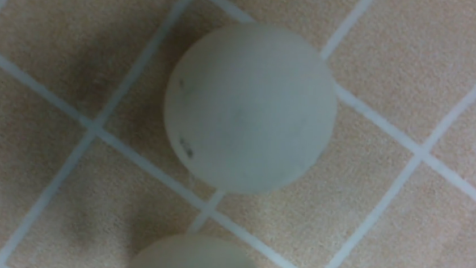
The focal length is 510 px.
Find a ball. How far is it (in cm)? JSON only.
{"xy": [251, 102], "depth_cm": 10.6}
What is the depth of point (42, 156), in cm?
14.0
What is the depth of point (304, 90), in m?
0.11
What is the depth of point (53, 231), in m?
0.14
